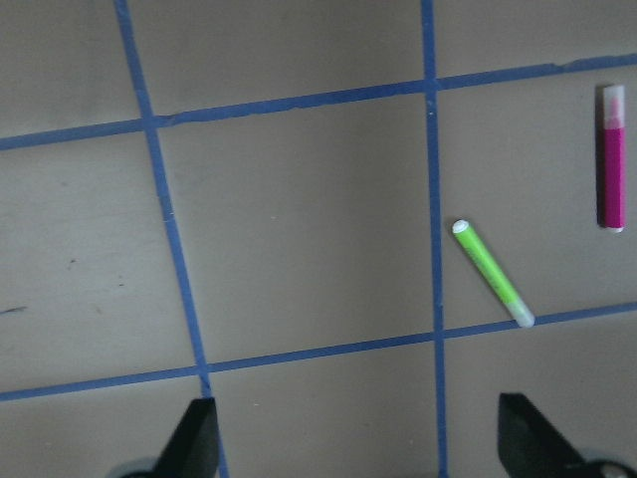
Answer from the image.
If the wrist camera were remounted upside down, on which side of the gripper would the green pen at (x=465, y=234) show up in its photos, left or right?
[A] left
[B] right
A
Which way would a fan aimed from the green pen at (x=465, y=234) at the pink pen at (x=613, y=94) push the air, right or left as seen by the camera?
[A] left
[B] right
B
